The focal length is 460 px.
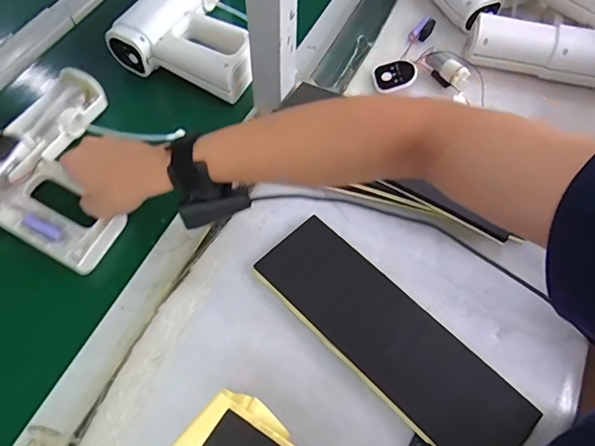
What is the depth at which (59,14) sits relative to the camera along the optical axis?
2.311 feet

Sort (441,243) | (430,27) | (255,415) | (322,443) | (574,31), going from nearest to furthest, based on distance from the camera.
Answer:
(255,415) < (322,443) < (441,243) < (574,31) < (430,27)

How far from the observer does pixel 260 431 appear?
0.33 m

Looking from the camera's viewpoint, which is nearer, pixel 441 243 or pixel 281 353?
pixel 281 353

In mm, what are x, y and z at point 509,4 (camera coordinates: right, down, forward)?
(322, -330, 693)

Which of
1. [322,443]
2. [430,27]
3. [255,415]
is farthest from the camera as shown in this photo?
[430,27]

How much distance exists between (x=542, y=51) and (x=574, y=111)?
9.5 centimetres

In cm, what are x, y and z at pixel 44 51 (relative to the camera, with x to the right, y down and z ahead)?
(-35.8, -24.2, 68.2)

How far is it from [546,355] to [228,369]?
0.32m

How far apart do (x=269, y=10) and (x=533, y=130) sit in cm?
28.8

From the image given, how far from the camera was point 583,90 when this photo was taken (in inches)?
24.17

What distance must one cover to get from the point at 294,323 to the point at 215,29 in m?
0.42

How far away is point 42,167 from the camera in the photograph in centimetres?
53.8

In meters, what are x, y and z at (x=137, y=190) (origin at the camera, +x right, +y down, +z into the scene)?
(-0.146, -0.030, 0.434)

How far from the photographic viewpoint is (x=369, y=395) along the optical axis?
0.43 metres

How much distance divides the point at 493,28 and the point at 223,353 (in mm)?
556

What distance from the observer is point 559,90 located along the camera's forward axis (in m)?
0.63

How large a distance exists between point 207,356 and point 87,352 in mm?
111

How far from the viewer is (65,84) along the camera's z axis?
585mm

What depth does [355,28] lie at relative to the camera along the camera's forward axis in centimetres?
70.9

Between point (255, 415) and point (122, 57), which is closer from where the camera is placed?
point (255, 415)

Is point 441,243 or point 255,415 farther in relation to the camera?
point 441,243

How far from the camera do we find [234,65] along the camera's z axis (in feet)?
1.88
